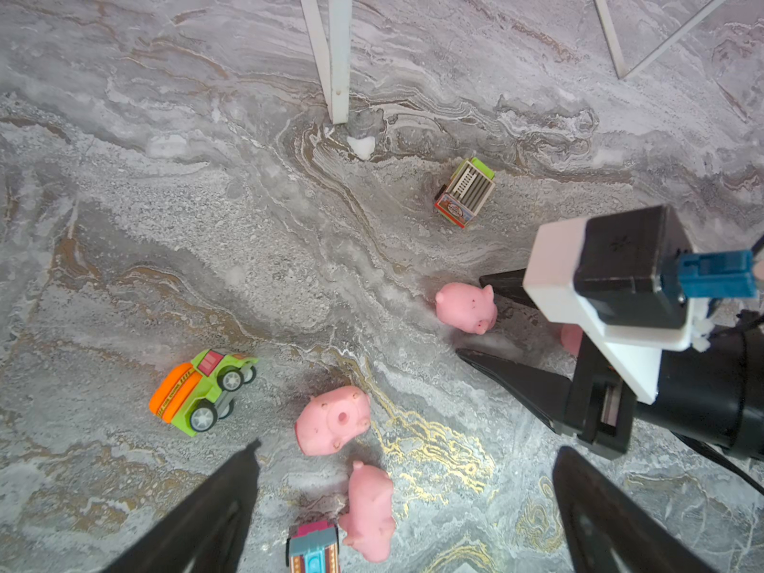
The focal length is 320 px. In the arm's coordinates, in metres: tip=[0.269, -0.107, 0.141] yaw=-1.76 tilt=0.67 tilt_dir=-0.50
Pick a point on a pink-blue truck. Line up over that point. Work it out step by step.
Pink-blue truck: pixel (313, 548)
Going straight down, the gripper lands at: (365, 398)
Error right in the image ≈ -0.027 m
Error up in the image ≈ -0.070 m
Image right, in the arm's axes = (cos(yaw), sin(yaw)) = (cos(-1.76), sin(-1.76)) = (-0.188, -0.982)
Image up, in the arm's axes = (-sin(yaw), cos(yaw)) = (0.982, -0.188)
Move = error right × image right + error up × image up = -0.027 × (-0.188, -0.982) + (-0.070) × (0.982, -0.188) = (-0.064, 0.040) m
Goal = tip + move = (0.269, -0.107) + (-0.064, 0.040) = (0.205, -0.067) m
Length of the move = √((-0.064)² + 0.040²) = 0.075 m
Lined up before the move (within 0.02 m)? 0.075 ≥ 0.02, so no
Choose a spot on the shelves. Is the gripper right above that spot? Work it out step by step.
Shelves: pixel (339, 59)
Going straight down, the gripper lands at: (365, 398)
Error right in the image ≈ -0.022 m
Error up in the image ≈ 0.181 m
Image right, in the arm's axes = (cos(yaw), sin(yaw)) = (cos(-1.76), sin(-1.76)) = (-0.188, -0.982)
Image up, in the arm's axes = (-sin(yaw), cos(yaw)) = (0.982, -0.188)
Move = error right × image right + error up × image up = -0.022 × (-0.188, -0.982) + 0.181 × (0.982, -0.188) = (0.182, -0.012) m
Goal = tip + move = (0.269, -0.107) + (0.182, -0.012) = (0.451, -0.119) m
Length of the move = √(0.182² + (-0.012)²) = 0.182 m
Lined up (within 0.02 m)? 0.182 ≥ 0.02, so no
